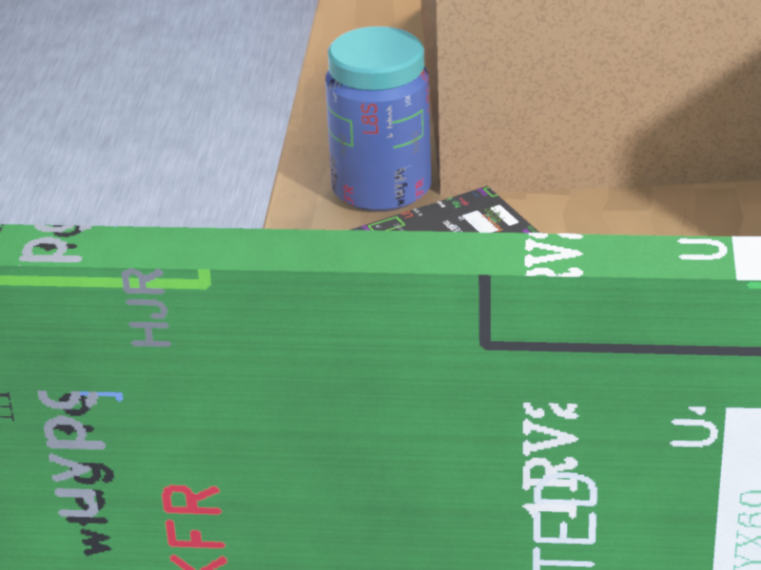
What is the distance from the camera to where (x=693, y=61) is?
120.0cm

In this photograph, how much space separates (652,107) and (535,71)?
0.08 m

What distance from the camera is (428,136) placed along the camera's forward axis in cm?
122.5

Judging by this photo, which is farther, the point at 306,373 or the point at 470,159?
the point at 470,159

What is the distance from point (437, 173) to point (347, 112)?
3.96 inches

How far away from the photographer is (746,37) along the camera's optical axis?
1.19 m

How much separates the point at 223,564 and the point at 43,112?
7.199 feet

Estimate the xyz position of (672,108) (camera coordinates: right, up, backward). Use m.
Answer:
(0.180, 0.109, -1.219)

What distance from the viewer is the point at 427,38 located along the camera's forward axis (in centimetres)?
135.1

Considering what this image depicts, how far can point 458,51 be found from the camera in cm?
119.1

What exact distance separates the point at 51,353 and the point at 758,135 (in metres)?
0.77

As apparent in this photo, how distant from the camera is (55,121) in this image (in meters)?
2.69

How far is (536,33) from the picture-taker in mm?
1186

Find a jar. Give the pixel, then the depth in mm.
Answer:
(378, 119), 1191 mm

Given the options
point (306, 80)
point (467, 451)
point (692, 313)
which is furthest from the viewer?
point (306, 80)

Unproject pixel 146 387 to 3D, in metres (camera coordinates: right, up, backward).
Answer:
(-0.065, -0.028, -0.546)

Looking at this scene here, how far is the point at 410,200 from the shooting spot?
123.1 centimetres

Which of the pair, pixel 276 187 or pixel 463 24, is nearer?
pixel 463 24
